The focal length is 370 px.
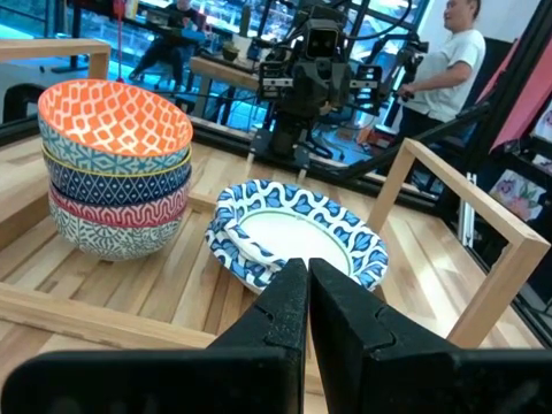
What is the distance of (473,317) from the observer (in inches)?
10.00

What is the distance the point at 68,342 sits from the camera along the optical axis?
25.7 cm

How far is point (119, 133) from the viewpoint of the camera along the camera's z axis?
35.3cm

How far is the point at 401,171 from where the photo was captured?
1.539 feet

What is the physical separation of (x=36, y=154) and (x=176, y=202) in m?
0.299

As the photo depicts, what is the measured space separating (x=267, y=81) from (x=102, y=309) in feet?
1.426

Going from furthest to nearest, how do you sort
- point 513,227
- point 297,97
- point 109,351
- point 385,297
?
point 297,97 > point 385,297 > point 513,227 > point 109,351

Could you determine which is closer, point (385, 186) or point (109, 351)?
point (109, 351)

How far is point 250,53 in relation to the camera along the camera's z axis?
2.678 meters

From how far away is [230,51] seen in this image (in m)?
2.337

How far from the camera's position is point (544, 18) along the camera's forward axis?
61.7cm

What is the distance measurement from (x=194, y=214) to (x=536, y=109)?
3.701 meters

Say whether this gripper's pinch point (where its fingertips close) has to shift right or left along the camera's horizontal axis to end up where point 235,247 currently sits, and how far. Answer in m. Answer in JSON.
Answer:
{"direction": "left", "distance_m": 0.046}

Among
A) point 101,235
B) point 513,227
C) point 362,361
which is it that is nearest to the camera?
point 362,361

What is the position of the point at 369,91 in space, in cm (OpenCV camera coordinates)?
(14.4, -17.8, 57.6)

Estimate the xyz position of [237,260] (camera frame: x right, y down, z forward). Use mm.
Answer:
(-34, 47, 328)

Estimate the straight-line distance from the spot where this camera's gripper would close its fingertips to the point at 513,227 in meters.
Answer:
0.207

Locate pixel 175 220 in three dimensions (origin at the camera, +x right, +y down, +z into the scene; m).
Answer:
(-0.094, 0.012, 0.345)

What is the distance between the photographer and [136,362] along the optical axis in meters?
0.034

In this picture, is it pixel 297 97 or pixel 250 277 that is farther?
pixel 297 97

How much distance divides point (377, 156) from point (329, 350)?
0.697 m

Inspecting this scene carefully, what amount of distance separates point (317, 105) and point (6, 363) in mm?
484

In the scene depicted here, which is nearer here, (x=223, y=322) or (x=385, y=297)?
(x=223, y=322)

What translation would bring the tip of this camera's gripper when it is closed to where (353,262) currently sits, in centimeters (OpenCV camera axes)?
(6.9, 3.6, 26.4)

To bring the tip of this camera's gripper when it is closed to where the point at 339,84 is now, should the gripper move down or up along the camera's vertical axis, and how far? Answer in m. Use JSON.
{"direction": "up", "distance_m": 0.195}

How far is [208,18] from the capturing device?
4.080 m

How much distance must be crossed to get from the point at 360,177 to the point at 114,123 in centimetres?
54.0
